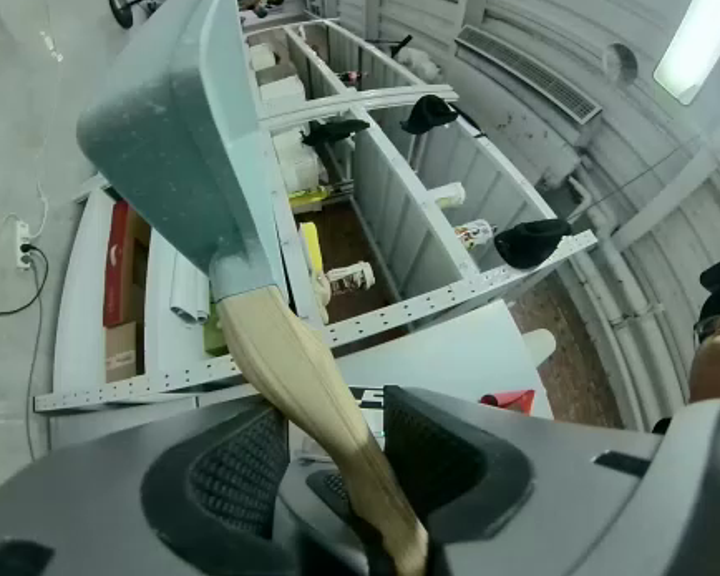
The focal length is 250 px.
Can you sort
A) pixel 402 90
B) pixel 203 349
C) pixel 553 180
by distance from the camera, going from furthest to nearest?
pixel 553 180, pixel 402 90, pixel 203 349

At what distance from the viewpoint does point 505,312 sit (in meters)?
0.683

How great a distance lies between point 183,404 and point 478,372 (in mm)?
779

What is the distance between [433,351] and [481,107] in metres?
2.182

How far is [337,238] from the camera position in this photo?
149.0cm

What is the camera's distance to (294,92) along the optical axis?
39.90 inches

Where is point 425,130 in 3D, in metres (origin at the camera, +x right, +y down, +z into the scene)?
(0.284, -0.649, 0.918)

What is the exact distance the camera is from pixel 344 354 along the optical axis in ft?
2.054

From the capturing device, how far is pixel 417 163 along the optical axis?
149.5cm

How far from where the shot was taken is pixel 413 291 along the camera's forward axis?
43.33 inches

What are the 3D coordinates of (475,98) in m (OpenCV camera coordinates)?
(1.045, -1.618, 1.759)

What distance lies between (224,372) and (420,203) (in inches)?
29.09

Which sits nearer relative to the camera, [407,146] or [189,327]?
[189,327]

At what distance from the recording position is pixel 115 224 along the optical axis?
0.809 metres

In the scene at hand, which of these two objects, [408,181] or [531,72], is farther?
[531,72]

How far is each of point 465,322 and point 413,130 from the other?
2.610 feet

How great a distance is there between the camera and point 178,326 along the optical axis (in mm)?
644

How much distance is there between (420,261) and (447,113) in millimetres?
656

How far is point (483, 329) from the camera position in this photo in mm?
664

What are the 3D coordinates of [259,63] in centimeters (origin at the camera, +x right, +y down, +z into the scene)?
(-67.7, -157.0, 127.9)

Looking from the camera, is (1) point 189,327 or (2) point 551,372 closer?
(1) point 189,327

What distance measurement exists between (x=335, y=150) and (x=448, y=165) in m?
0.815

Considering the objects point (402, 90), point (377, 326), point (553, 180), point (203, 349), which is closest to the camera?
point (377, 326)
